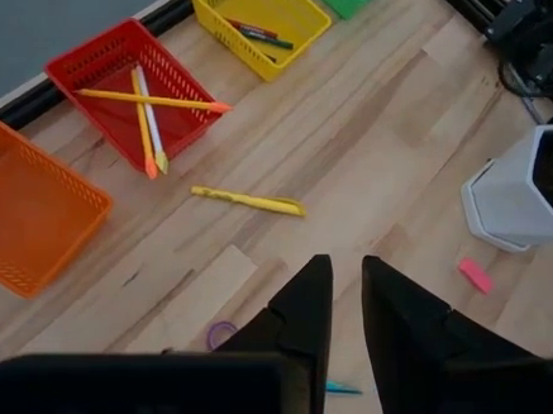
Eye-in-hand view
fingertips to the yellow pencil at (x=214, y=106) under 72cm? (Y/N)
Y.
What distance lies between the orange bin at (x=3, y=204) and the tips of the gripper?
44.7cm.
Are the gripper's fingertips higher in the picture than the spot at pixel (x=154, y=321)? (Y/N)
Y.
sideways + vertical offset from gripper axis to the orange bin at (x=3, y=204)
32.8cm to the left; 8.3cm down.
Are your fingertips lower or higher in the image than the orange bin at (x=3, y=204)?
Lower.
